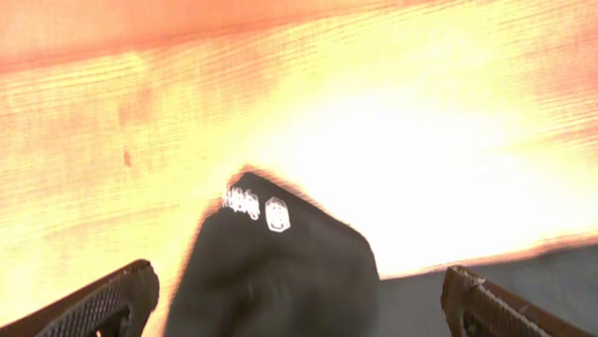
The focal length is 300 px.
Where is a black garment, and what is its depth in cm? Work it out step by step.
Location: (278, 282)
Endpoints: (192, 255), (372, 255)
Apparent size = 372 - 192 = 180 px
Actual size ~ 15.7 cm
Depth = focal length * actual size / apparent size = 300 * 15.7 / 180 = 26.2 cm
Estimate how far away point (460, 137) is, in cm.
27.8
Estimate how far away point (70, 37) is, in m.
0.28
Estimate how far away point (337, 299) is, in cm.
25.4
